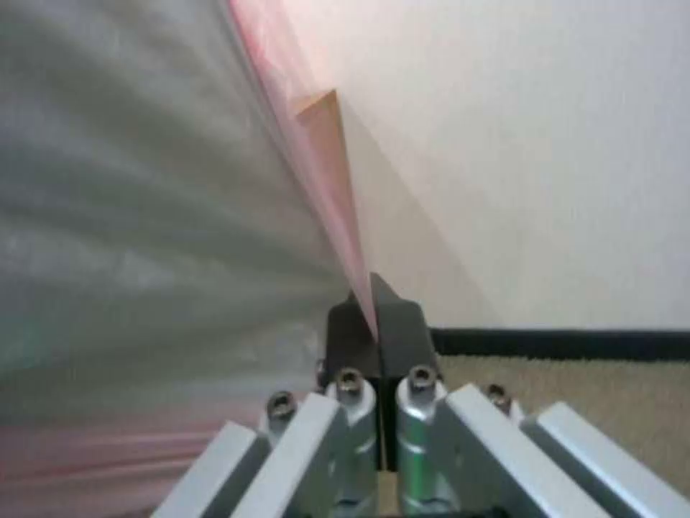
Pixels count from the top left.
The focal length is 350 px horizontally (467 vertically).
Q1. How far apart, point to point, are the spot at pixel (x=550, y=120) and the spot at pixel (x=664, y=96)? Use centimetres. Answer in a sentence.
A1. The estimated distance from the spot at pixel (x=664, y=96) to the spot at pixel (x=550, y=120) is 14.5 cm.

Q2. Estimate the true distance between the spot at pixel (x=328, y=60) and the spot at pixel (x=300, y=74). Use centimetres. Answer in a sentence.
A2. distance from the spot at pixel (x=328, y=60) to the spot at pixel (x=300, y=74) is roughly 5.7 cm

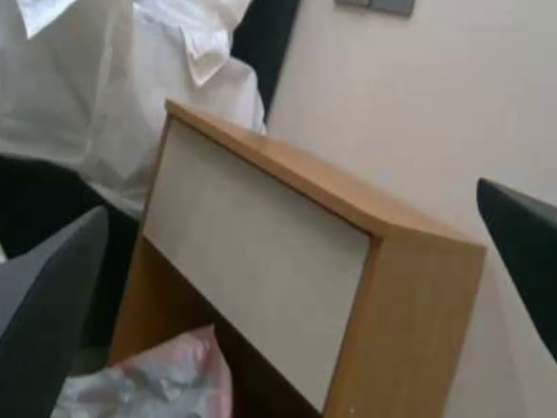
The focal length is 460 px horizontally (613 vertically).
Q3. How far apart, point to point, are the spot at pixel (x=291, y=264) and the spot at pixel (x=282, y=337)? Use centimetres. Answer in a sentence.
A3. The estimated distance from the spot at pixel (x=282, y=337) to the spot at pixel (x=291, y=264) is 6.2 cm.

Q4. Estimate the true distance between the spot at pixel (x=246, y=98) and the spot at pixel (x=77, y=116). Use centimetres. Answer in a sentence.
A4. distance from the spot at pixel (x=246, y=98) to the spot at pixel (x=77, y=116) is roughly 40.1 cm

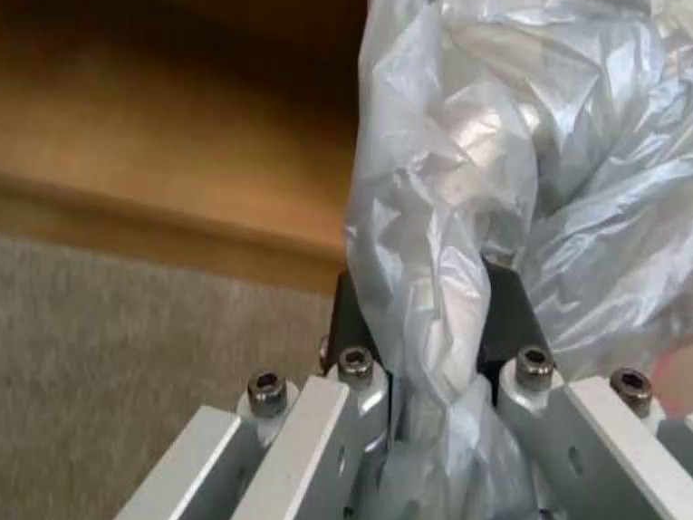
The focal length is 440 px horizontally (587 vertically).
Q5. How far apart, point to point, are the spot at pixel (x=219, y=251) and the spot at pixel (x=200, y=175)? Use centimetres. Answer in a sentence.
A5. The estimated distance from the spot at pixel (x=200, y=175) to the spot at pixel (x=219, y=251) is 5.8 cm.

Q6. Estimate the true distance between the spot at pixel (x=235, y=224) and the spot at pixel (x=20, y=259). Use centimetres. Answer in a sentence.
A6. distance from the spot at pixel (x=235, y=224) to the spot at pixel (x=20, y=259) is roughly 18.9 cm

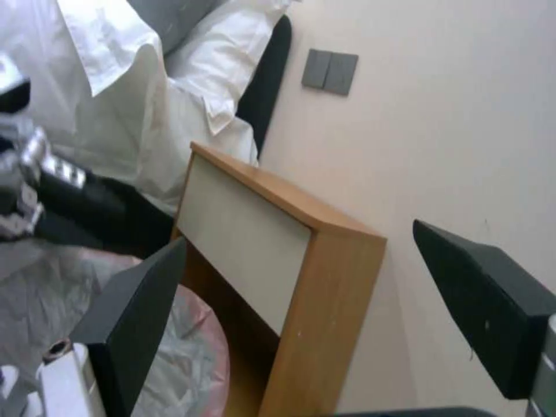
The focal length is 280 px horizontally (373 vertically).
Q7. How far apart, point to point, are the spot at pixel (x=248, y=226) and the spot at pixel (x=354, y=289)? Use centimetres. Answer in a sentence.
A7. The estimated distance from the spot at pixel (x=354, y=289) to the spot at pixel (x=248, y=226) is 25.8 cm.

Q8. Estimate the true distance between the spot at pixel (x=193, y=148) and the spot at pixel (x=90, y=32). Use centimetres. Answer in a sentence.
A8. distance from the spot at pixel (x=193, y=148) to the spot at pixel (x=90, y=32) is roughly 24.9 cm

